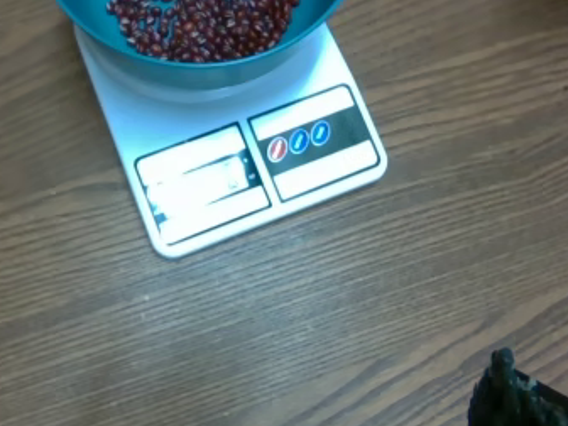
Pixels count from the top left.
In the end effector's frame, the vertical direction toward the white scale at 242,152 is down.
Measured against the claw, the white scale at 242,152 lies right.
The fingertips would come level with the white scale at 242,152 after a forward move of 23.7 centimeters.
